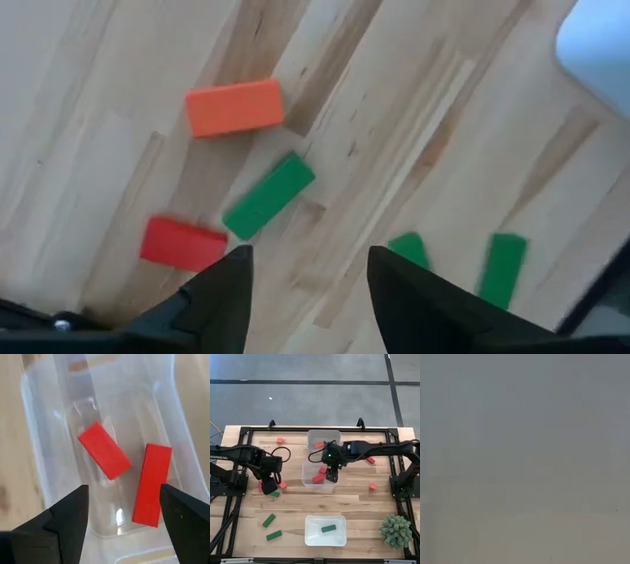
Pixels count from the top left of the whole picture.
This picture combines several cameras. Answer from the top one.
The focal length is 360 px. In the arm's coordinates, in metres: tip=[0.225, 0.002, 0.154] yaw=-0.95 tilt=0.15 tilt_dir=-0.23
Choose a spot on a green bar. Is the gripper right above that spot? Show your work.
Green bar: pixel (269, 195)
Where the gripper would land: (274, 174)
Offset right in the image: about -0.005 m
Offset up in the image: about -0.015 m
Image right, in the arm's axes = (cos(yaw), sin(yaw)) = (cos(-0.95), sin(-0.95)) = (0.582, -0.813)
Image up, in the arm's axes = (-sin(yaw), cos(yaw)) = (0.813, 0.582)
Move = offset right * image right + offset up * image up = -0.005 * (0.582, -0.813) + (-0.015) * (0.813, 0.582) = (-0.015, -0.005) m
New position = tip + move = (0.225, 0.002) + (-0.015, -0.005) = (0.210, -0.003) m
Length of the move = sqrt((-0.015)^2 + (-0.005)^2) = 0.016 m
Lined up (within 0.02 m)? 0.016 < 0.02, so yes
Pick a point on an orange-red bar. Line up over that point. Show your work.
Orange-red bar: pixel (234, 106)
Where the gripper would land: (274, 174)
Offset right in the image: about -0.027 m
Offset up in the image: about 0.050 m
Image right, in the arm's axes = (cos(yaw), sin(yaw)) = (cos(-0.95), sin(-0.95)) = (0.582, -0.813)
Image up, in the arm's axes = (-sin(yaw), cos(yaw)) = (0.813, 0.582)
Move = offset right * image right + offset up * image up = -0.027 * (0.582, -0.813) + 0.050 * (0.813, 0.582) = (0.025, 0.051) m
New position = tip + move = (0.225, 0.002) + (0.025, 0.051) = (0.250, 0.053) m
Length of the move = sqrt(0.025^2 + 0.051^2) = 0.057 m
Lined up before the move (within 0.02 m)? 0.057 >= 0.02, so no
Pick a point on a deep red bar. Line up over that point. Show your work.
Deep red bar: pixel (184, 243)
Where the gripper would land: (274, 174)
Offset right in the image: about -0.069 m
Offset up in the image: about -0.050 m
Image right, in the arm's axes = (cos(yaw), sin(yaw)) = (cos(-0.95), sin(-0.95)) = (0.582, -0.813)
Image up, in the arm's axes = (-sin(yaw), cos(yaw)) = (0.813, 0.582)
Move = offset right * image right + offset up * image up = -0.069 * (0.582, -0.813) + (-0.050) * (0.813, 0.582) = (-0.081, 0.027) m
New position = tip + move = (0.225, 0.002) + (-0.081, 0.027) = (0.144, 0.029) m
Length of the move = sqrt((-0.081)^2 + 0.027^2) = 0.085 m
Lined up before the move (within 0.02 m)? 0.085 >= 0.02, so no
